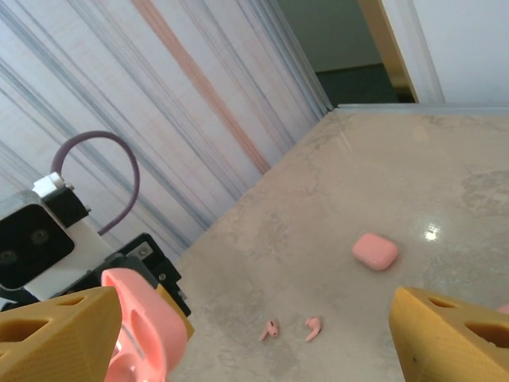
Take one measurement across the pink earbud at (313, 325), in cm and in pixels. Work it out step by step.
True span ≈ 2.6 cm
Edge pixels: (313, 317), (313, 338)
Span in the image = 338 - 317 = 21 px
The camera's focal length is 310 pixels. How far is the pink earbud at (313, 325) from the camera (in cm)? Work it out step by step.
Distance from the camera = focal length × true span / span in the image = 310 × 2.6 / 21 = 38.4 cm
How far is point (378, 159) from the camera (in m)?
0.595
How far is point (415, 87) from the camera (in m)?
0.723
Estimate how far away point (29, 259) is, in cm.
17.6
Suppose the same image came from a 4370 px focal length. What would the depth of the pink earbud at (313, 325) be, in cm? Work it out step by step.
Distance from the camera = focal length × true span / span in the image = 4370 × 2.6 / 21 = 541.0 cm
